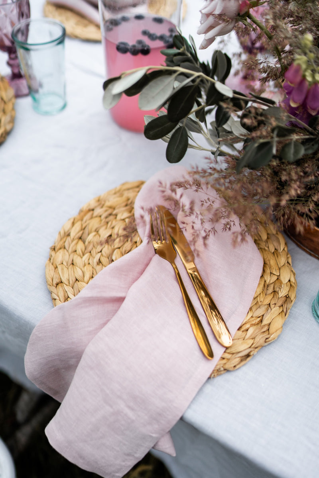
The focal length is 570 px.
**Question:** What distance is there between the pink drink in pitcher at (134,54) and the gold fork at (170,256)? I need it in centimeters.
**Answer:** 34.2 cm

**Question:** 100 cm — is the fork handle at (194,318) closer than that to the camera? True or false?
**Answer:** True

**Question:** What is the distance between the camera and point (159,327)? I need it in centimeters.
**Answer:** 63.6 cm

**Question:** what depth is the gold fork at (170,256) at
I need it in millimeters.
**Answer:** 700 mm

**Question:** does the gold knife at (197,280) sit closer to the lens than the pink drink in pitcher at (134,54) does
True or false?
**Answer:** True

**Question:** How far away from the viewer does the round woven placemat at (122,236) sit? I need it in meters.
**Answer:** 0.741 m

